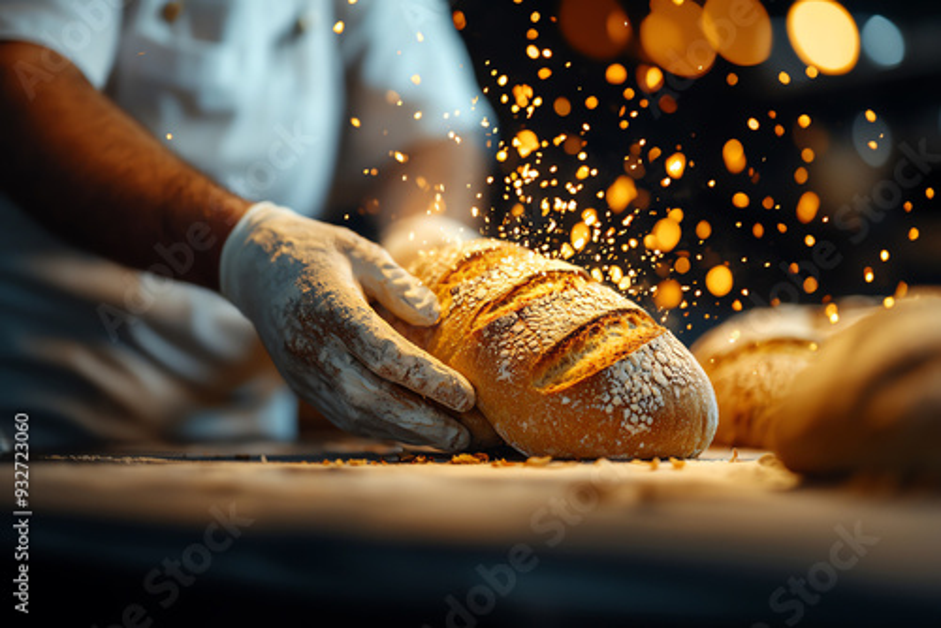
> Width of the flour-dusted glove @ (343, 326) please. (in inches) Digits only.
3.9
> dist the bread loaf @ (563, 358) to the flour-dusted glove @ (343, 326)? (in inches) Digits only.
5.2
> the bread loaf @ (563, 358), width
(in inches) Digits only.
4.3
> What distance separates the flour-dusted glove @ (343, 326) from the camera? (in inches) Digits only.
24.8
